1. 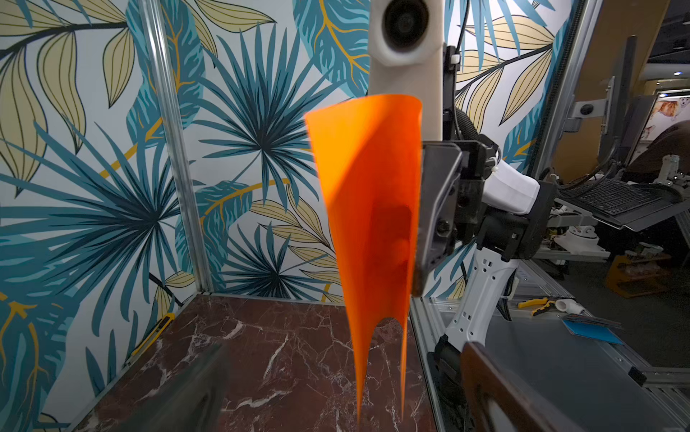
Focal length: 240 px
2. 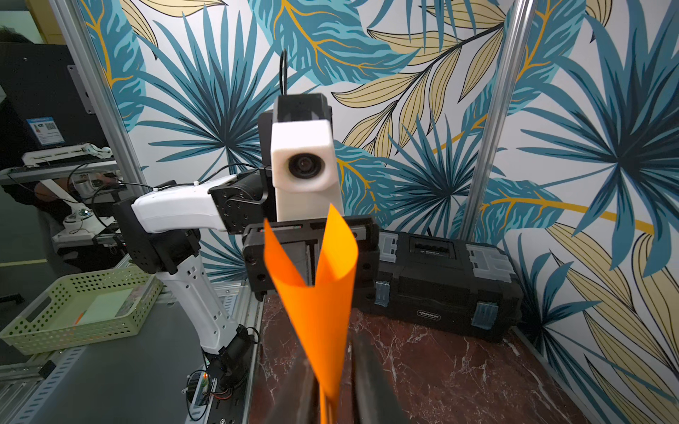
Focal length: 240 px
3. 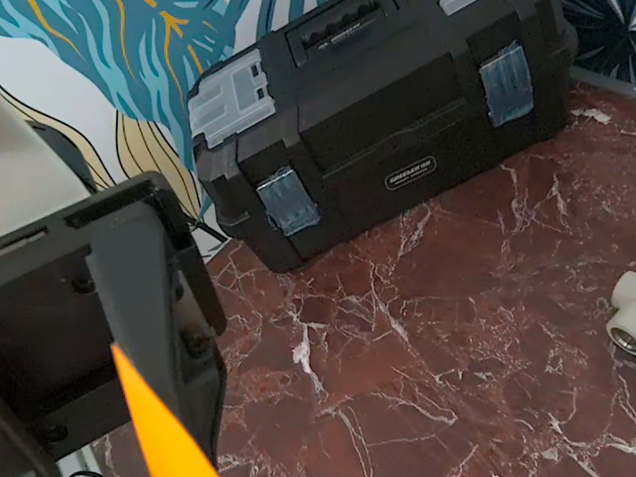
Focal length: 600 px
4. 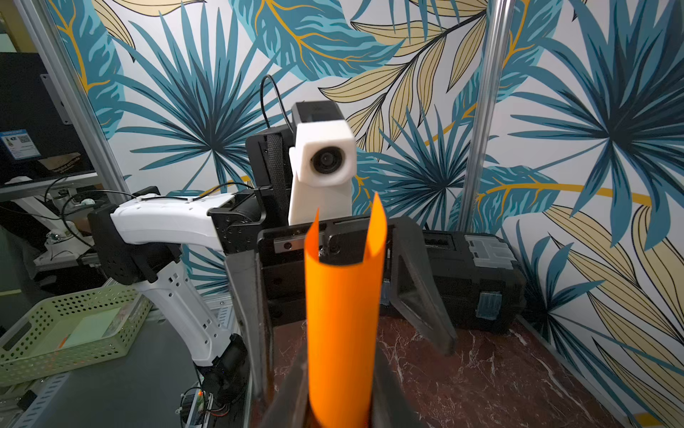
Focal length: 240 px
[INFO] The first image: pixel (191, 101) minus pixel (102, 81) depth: 159 mm.
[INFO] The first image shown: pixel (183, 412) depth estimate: 70 mm.
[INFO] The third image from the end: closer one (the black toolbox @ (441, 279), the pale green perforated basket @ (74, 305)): The black toolbox.
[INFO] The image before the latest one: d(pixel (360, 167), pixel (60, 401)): 506 mm.
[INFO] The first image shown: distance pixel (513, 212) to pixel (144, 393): 821 mm.
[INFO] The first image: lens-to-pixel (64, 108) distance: 457 mm.
